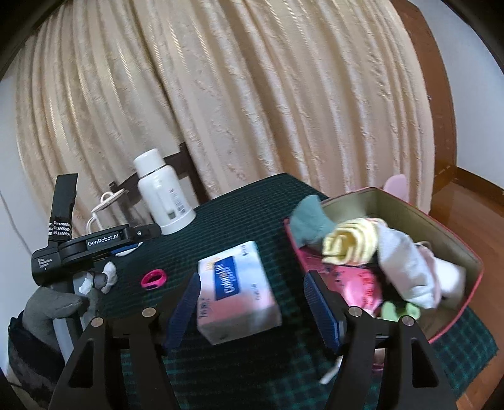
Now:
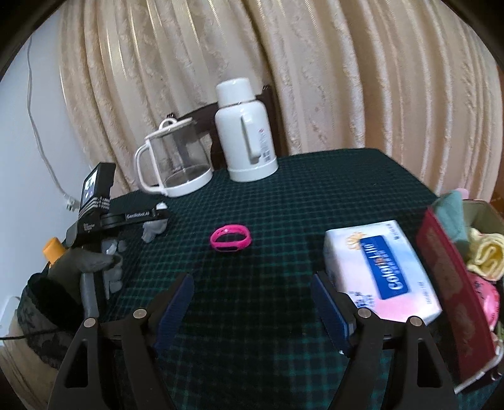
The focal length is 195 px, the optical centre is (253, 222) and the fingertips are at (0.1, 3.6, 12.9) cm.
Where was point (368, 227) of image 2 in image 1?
[225, 252]
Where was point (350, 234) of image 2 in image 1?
[210, 260]
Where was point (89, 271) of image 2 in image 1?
[58, 316]
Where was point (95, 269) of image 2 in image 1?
[63, 314]
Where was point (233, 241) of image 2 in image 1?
[155, 281]
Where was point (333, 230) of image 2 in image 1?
[203, 259]
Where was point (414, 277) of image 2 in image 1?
[248, 281]
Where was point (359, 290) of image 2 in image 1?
[203, 297]
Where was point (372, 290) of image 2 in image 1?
[211, 295]
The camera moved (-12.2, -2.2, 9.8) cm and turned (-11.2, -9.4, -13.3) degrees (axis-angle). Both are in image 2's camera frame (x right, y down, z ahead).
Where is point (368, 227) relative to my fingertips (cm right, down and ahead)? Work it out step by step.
Match in image 1: (225, 252)
Lens distortion: too large to triangulate
Estimated depth ~ 18.4 cm
Right of the camera ~ 12.4 cm
Down from the camera ~ 0.5 cm
Offset = (right, down, depth) - fingertips = (12.4, 0.5, 18.4) - (0.1, 3.6, 12.9) = (12.3, -3.1, 5.5) cm
Between the fingers? no
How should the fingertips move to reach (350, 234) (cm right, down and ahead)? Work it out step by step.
Match in image 1: (210, 260)
Lens distortion: too large to triangulate
Estimated depth ~ 18.4 cm
Right of the camera ~ 10.0 cm
Down from the camera ~ 1.3 cm
Offset = (right, down, depth) - fingertips = (10.0, 1.3, 18.4) - (0.1, 3.6, 12.9) = (9.9, -2.3, 5.5) cm
Between the fingers? no
